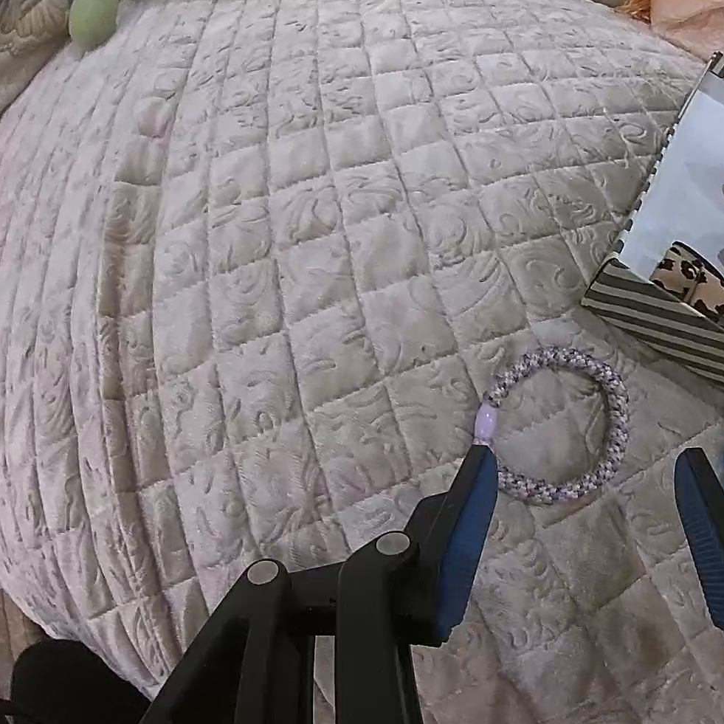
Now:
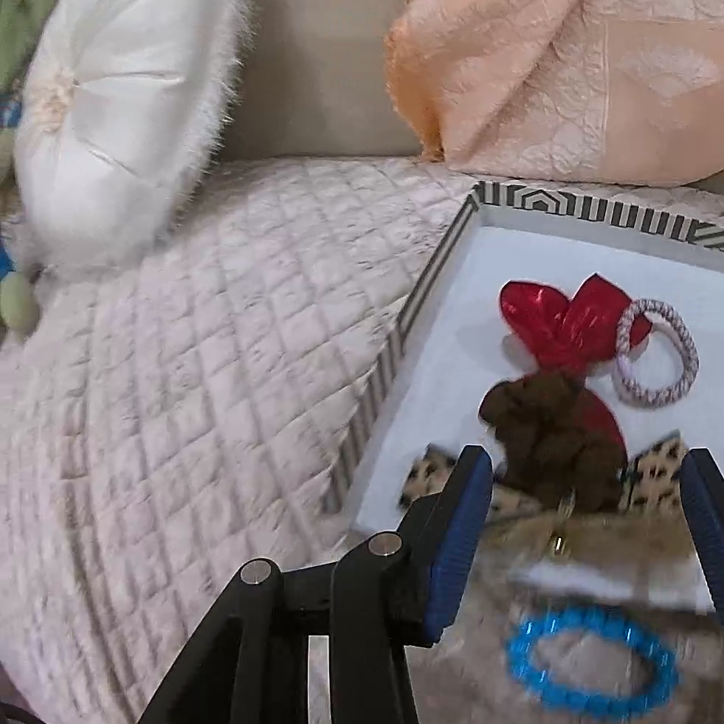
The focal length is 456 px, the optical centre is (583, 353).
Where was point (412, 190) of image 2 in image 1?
[623, 31]
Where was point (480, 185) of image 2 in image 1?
[717, 55]
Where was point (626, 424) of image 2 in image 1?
out of view
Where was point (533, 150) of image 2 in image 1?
out of view
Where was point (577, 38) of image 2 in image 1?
out of view
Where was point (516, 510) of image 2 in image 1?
out of view
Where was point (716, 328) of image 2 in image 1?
out of view
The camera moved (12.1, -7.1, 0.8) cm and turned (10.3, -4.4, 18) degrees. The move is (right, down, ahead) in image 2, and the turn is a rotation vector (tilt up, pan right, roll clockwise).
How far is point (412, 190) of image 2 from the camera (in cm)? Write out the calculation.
Same point in image 1: (623, 31)
Lens distortion: too large to triangulate
Estimated depth ≈ 33.2 cm
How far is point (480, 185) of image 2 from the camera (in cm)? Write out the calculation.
Same point in image 1: (717, 55)
Lens distortion: too large to triangulate
Estimated depth ≈ 28.1 cm
